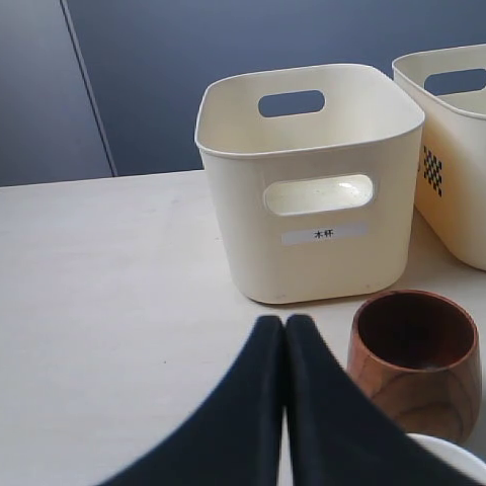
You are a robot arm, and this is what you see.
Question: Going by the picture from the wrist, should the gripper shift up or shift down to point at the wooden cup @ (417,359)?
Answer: down

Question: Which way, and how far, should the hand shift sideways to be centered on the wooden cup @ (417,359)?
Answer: 9.5 cm right

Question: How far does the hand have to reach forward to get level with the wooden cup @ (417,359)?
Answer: 19.0 cm

